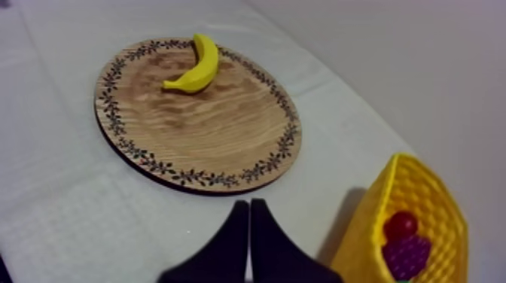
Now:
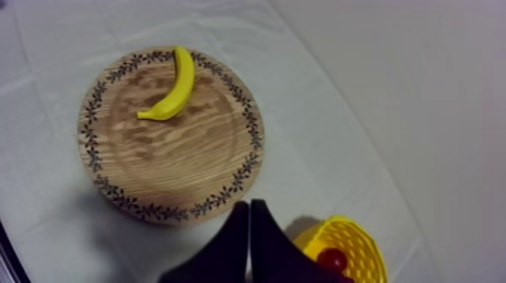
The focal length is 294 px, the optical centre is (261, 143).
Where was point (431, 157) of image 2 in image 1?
[450, 120]
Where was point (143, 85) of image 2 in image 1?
[164, 66]
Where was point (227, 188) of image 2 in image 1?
[274, 154]
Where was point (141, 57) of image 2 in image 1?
[158, 43]
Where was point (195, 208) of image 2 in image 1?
[245, 174]
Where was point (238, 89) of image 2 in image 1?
[260, 73]
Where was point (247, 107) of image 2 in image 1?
[272, 87]
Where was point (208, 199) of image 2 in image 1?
[257, 165]
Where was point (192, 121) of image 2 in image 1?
[221, 97]
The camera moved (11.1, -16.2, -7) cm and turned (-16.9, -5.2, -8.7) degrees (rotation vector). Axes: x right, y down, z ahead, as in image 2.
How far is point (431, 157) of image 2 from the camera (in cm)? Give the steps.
In image 1: (450, 120)
Lens distortion: too large to triangulate
Estimated depth ~ 54.1 cm
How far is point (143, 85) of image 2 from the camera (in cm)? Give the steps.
In image 1: (164, 66)
Lens distortion: too large to triangulate
Estimated depth ~ 45.3 cm
